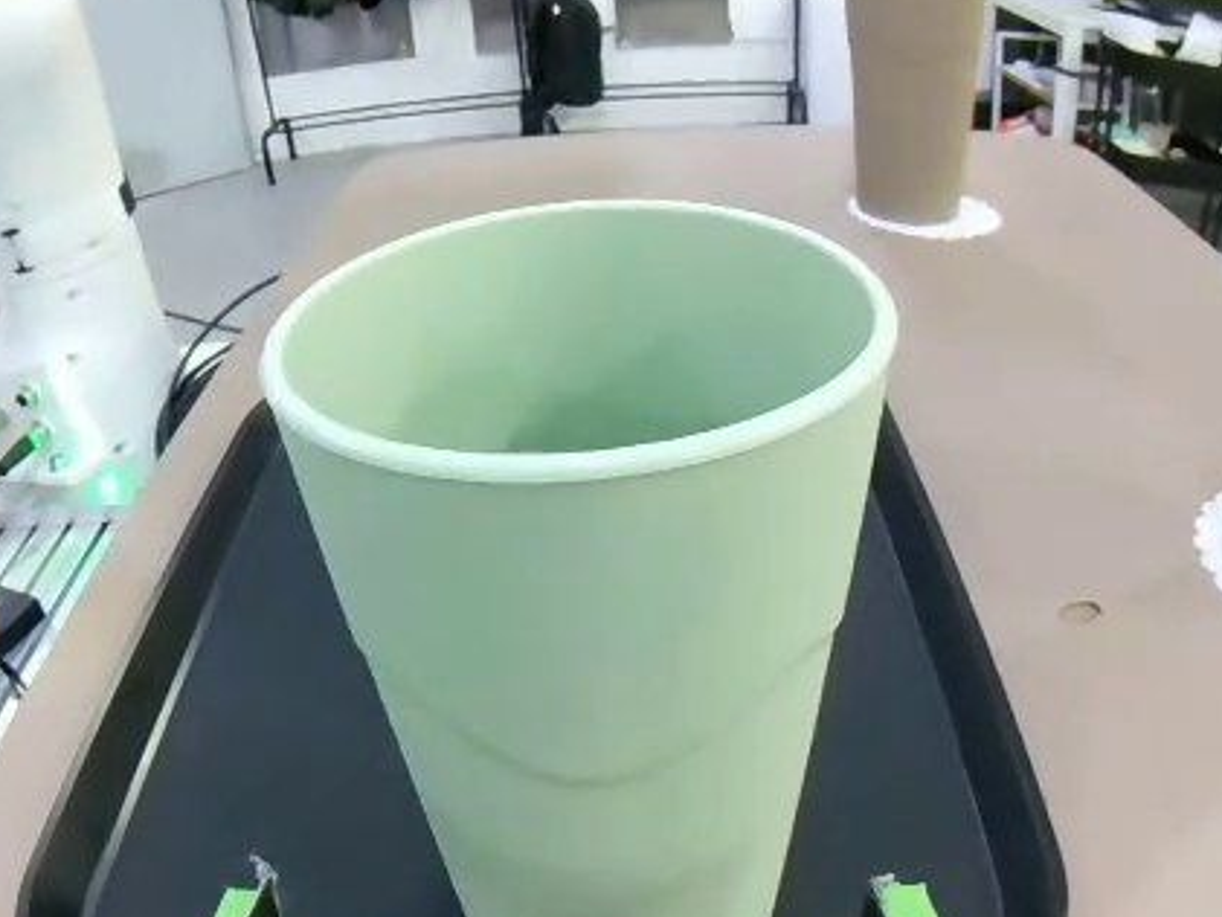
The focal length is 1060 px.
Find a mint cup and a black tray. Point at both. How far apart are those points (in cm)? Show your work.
Mint cup: at (642, 480), depth ≈ 10.7 cm
Black tray: at (242, 741), depth ≈ 30.0 cm
Offset in the image plane ≈ 11.2 cm
Depth offset = 30.0 - 10.7 = 19.3 cm
Total distance = √(offset in the image plane² + depth offset²) = √(11.2² + 19.3²) = 22.3 cm
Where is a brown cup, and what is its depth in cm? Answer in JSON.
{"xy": [912, 15], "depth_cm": 48.9}
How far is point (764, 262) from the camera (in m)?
0.156
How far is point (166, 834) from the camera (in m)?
0.274
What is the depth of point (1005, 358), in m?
0.442
